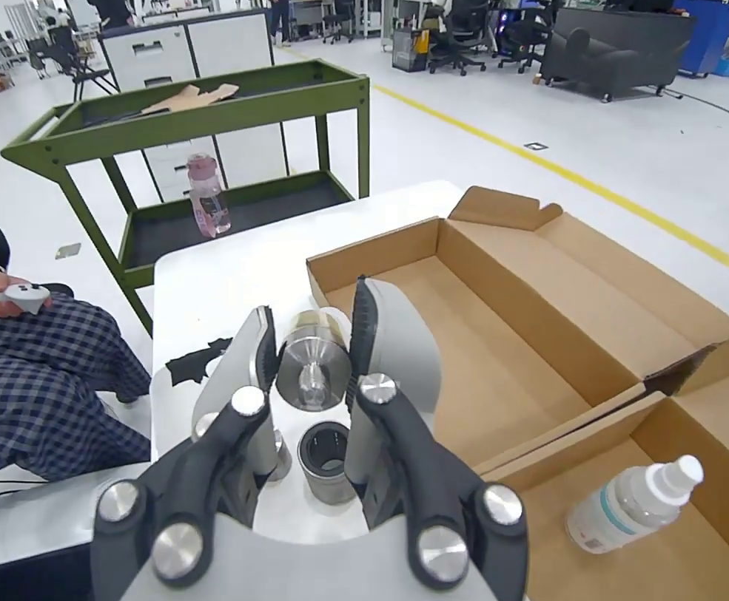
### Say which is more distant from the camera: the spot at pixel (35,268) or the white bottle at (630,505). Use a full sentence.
Of the spot at pixel (35,268) and the white bottle at (630,505), the one farther from the camera is the spot at pixel (35,268).

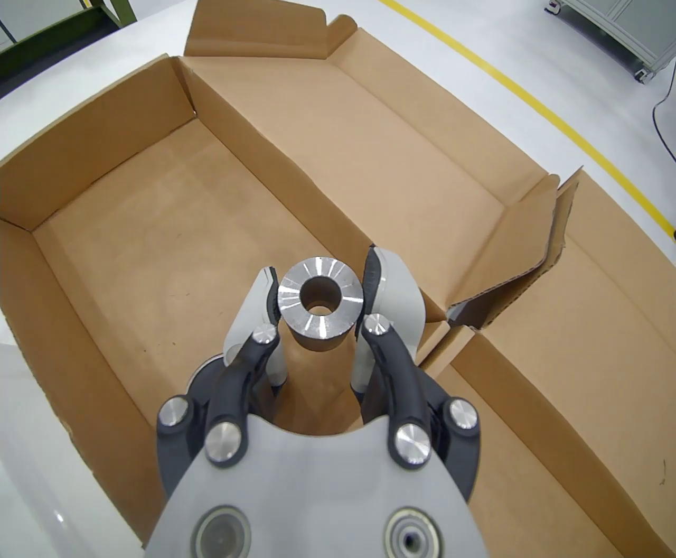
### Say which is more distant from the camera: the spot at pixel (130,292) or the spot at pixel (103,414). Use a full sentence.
Of the spot at pixel (130,292) and the spot at pixel (103,414), the one farther from the camera is the spot at pixel (130,292).

